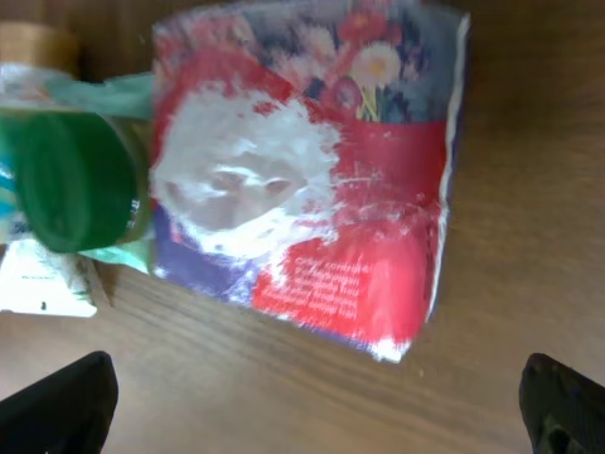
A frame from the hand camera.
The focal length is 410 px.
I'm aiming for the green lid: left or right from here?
left
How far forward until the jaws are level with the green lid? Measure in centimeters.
~9.1 cm
